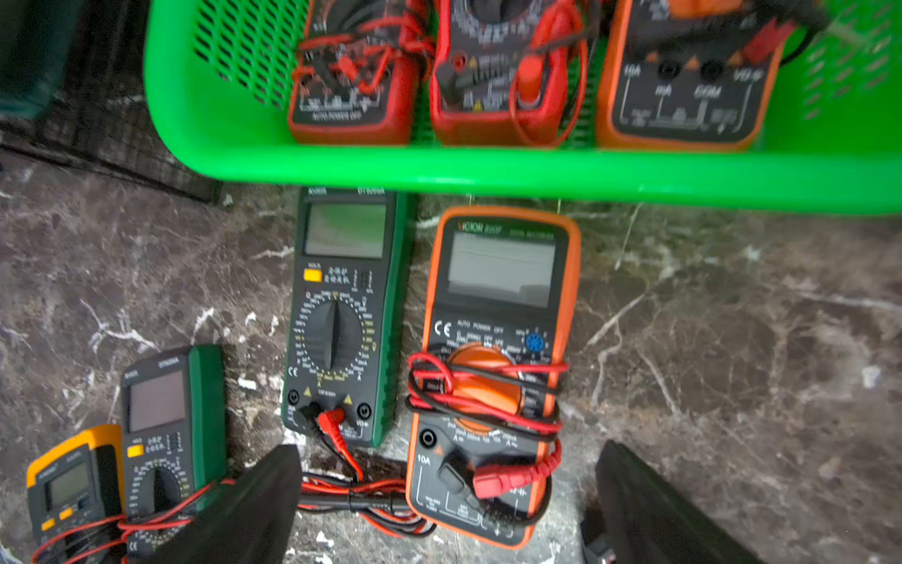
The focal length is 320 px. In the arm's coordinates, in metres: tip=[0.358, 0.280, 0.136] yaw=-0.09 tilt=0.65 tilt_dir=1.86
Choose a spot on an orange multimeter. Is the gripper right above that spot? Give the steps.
Orange multimeter: at (484, 455)
Going straight down, the gripper lands at: (484, 410)
Gap right in the image ≈ -0.003 m
Gap up in the image ≈ -0.025 m
Image right, in the arm's axes = (cos(yaw), sin(yaw)) = (cos(-0.09), sin(-0.09)) = (0.996, -0.090)
Image up, in the arm's axes = (-sin(yaw), cos(yaw)) = (0.090, 0.996)
Move = gap right × image right + gap up × image up = -0.003 × (0.996, -0.090) + (-0.025) × (0.090, 0.996) = (-0.005, -0.025) m
New position = tip + move = (0.358, 0.280) + (-0.005, -0.025) = (0.353, 0.255) m
Length of the move = √((-0.005)² + (-0.025)²) = 0.025 m
Lined up (within 0.02 m)? 0.025 ≥ 0.02, so no
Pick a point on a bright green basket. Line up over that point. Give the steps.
Bright green basket: at (208, 40)
Going straight down, the gripper lands at: (484, 410)
Gap right in the image ≈ -0.153 m
Gap up in the image ≈ 0.191 m
Image right, in the arm's axes = (cos(yaw), sin(yaw)) = (cos(-0.09), sin(-0.09)) = (0.996, -0.090)
Image up, in the arm's axes = (-sin(yaw), cos(yaw)) = (0.090, 0.996)
Move = gap right × image right + gap up × image up = -0.153 × (0.996, -0.090) + 0.191 × (0.090, 0.996) = (-0.135, 0.204) m
New position = tip + move = (0.358, 0.280) + (-0.135, 0.204) = (0.223, 0.484) m
Length of the move = √((-0.135)² + 0.204²) = 0.245 m
Lined up before moving (within 0.02 m)? 0.245 ≥ 0.02, so no
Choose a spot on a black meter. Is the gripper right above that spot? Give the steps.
Black meter: at (355, 226)
Going straight down, the gripper lands at: (484, 410)
Gap right in the image ≈ -0.092 m
Gap up in the image ≈ 0.102 m
Image right, in the arm's axes = (cos(yaw), sin(yaw)) = (cos(-0.09), sin(-0.09)) = (0.996, -0.090)
Image up, in the arm's axes = (-sin(yaw), cos(yaw)) = (0.090, 0.996)
Move = gap right × image right + gap up × image up = -0.092 × (0.996, -0.090) + 0.102 × (0.090, 0.996) = (-0.082, 0.110) m
New position = tip + move = (0.358, 0.280) + (-0.082, 0.110) = (0.276, 0.390) m
Length of the move = √((-0.082)² + 0.110²) = 0.137 m
Lined up (within 0.02 m)? 0.137 ≥ 0.02, so no
